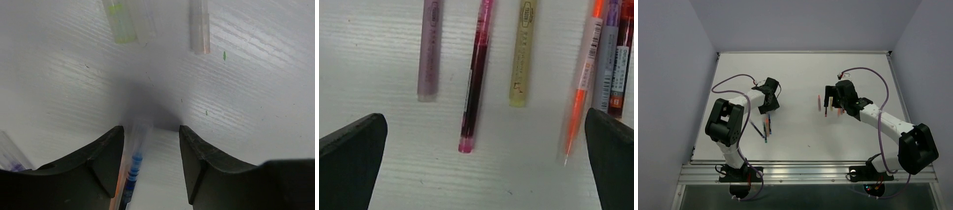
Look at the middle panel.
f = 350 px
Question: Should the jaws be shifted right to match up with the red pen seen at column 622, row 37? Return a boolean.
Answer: true

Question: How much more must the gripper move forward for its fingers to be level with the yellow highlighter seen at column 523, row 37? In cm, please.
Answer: Close to 9 centimetres.

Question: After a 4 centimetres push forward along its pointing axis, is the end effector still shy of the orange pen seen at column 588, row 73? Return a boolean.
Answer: true

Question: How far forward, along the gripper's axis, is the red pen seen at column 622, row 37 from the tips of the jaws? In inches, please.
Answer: 3 inches more.

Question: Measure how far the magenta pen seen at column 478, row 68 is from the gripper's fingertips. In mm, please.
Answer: 94 millimetres.

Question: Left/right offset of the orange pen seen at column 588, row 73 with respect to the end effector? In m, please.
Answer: Around 0.07 metres to the right.

